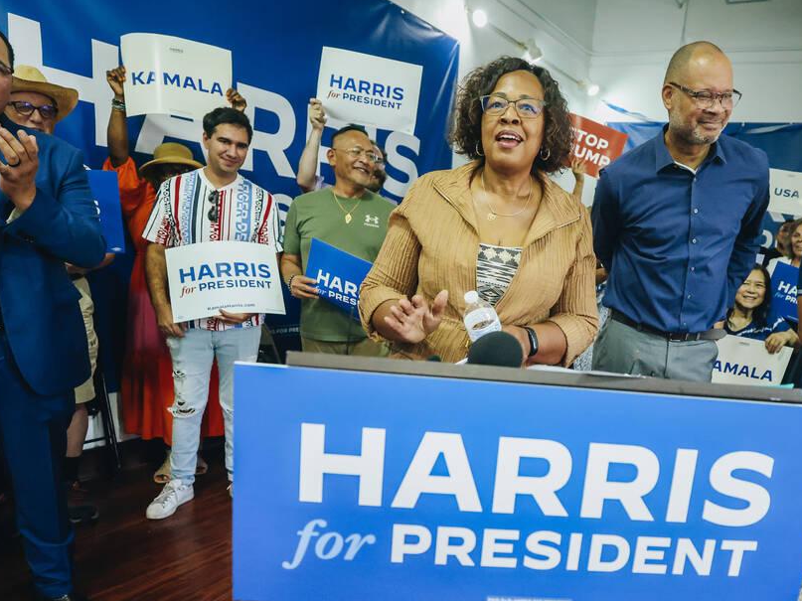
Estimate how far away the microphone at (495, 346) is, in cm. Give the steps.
Edges: (468, 351), (523, 355)
Physical span across the view ≈ 8.1 cm
Span in the image = √((523 - 468)² + (355 - 351)²) = 55 px
Focal length ≈ 570 px
Depth = focal length · physical span / span in the image = 570 · 8.1 / 55 = 83.9 cm
